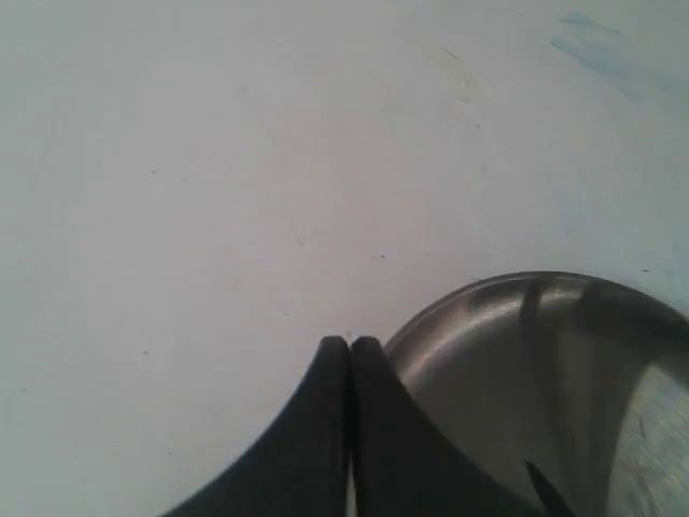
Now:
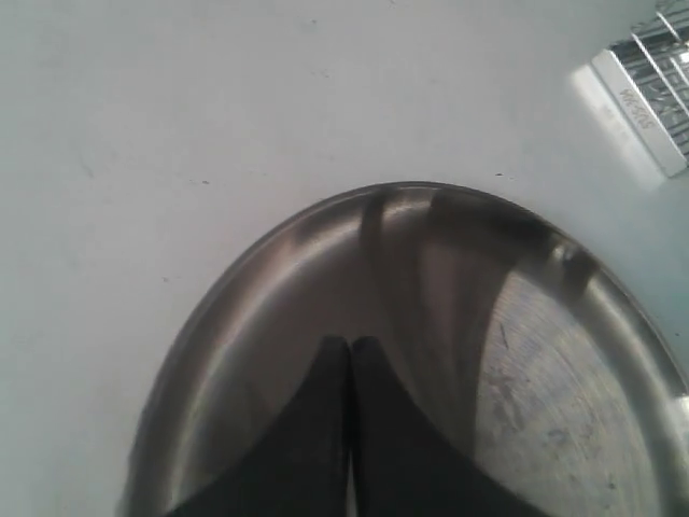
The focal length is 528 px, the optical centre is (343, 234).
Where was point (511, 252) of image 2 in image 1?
[655, 348]
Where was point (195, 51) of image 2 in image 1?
[379, 147]
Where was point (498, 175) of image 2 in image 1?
[645, 271]
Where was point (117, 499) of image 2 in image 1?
hidden
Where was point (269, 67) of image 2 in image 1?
[437, 161]
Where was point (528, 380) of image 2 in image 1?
[663, 475]
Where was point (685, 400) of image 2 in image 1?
out of view
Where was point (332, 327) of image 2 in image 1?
[477, 393]
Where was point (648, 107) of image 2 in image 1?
out of view
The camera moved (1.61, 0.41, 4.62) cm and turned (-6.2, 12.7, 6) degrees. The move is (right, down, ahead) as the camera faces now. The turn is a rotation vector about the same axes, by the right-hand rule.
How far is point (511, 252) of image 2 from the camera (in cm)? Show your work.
Same point in image 1: (655, 348)
Lens distortion: small
With the camera's turn undone = (655, 348) rotated by (6.2, -12.7, -6) degrees = (516, 257)
Disparity in x = 516 − 511 = 5 px, too small to triangulate
Depth by eye ≈ 25.8 cm
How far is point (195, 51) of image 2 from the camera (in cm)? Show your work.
Same point in image 1: (379, 147)
Lens distortion: small
With the camera's turn undone = (379, 147) rotated by (6.2, -12.7, -6) degrees = (248, 88)
Disparity in x = 248 − 195 = 53 px
Pixels from centre = 248 − 343 = -95 px
Depth = (focal length × move right − pixels from centre × move ahead) ÷ disparity = (528 × 1.61 − (-95) × 4.62) ÷ 53 = (850.08 − (-438.9)) ÷ 53 = 1288.98 ÷ 53 = 24.3 cm
